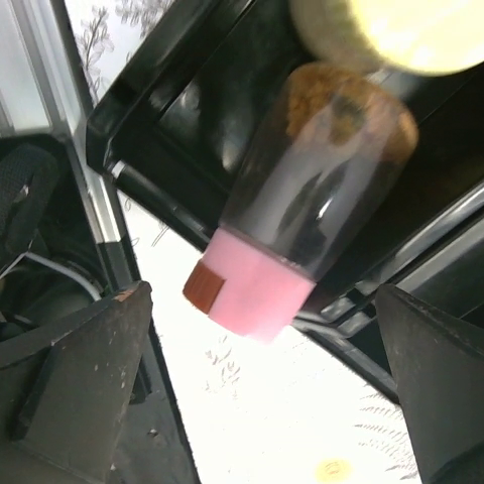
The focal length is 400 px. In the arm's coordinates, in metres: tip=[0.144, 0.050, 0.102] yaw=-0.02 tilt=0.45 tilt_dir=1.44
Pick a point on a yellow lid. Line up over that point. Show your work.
Yellow lid: pixel (420, 30)
Spot straight below the gripper: (262, 291)
Gap right in the image ≈ 0.034 m
Gap up in the image ≈ 0.087 m
Image right, in the arm's axes = (cos(yaw), sin(yaw)) = (cos(-0.02), sin(-0.02)) = (1.000, -0.020)
Image up, in the arm's axes = (-sin(yaw), cos(yaw)) = (0.020, 1.000)
Move = gap right · image right + gap up · image up = 0.034 · (1.000, -0.020) + 0.087 · (0.020, 1.000) = (0.036, 0.086) m
New position = tip + move = (0.144, 0.050) + (0.036, 0.086) = (0.180, 0.136) m
Distance to move = √(0.036² + 0.086²) = 0.093 m
Lined up before moving (within 0.02 m)? 0.093 ≥ 0.02, so no
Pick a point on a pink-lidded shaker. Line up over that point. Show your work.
Pink-lidded shaker: pixel (299, 227)
Spot straight below the gripper: (262, 291)
Gap right in the image ≈ 0.015 m
Gap up in the image ≈ 0.022 m
Image right, in the arm's axes = (cos(yaw), sin(yaw)) = (cos(-0.02), sin(-0.02)) = (1.000, -0.020)
Image up, in the arm's axes = (-sin(yaw), cos(yaw)) = (0.020, 1.000)
Move = gap right · image right + gap up · image up = 0.015 · (1.000, -0.020) + 0.022 · (0.020, 1.000) = (0.015, 0.022) m
New position = tip + move = (0.144, 0.050) + (0.015, 0.022) = (0.159, 0.072) m
Distance to move = √(0.015² + 0.022²) = 0.027 m
Lined up before moving (within 0.02 m)? 0.027 ≥ 0.02, so no
